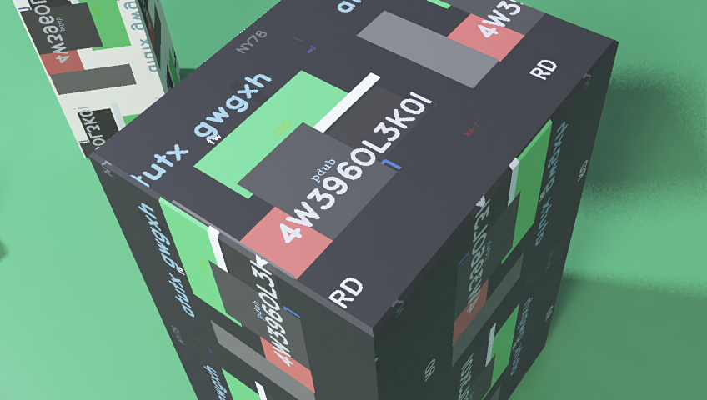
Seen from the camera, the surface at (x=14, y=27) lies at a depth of 37.8 cm.
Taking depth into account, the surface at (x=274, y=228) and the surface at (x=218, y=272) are 1.9 cm apart.
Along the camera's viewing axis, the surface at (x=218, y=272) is 15.2 cm out.
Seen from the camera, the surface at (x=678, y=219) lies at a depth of 28.9 cm.
